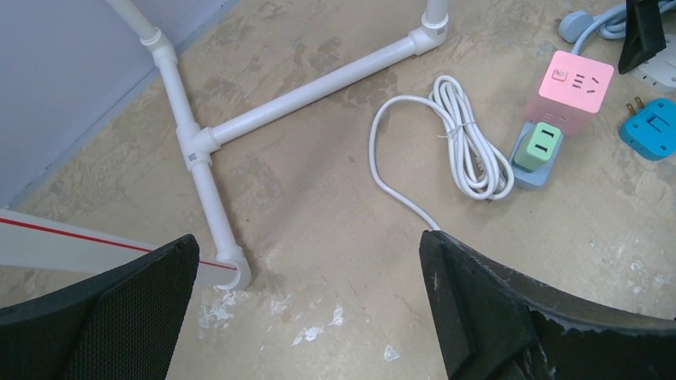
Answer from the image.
In image terms, the vertical direction the light-blue block at column 530, row 180 must move to reach the pink cube at column 565, row 104 is up.
The correct sideways move for the gripper to avoid the light-blue block at column 530, row 180 is to the left.
For the green plug to line up with the gripper, a person would need to move it in this view to the left.
The sideways direction that takes the gripper away from the pink cube at column 565, row 104 is left.
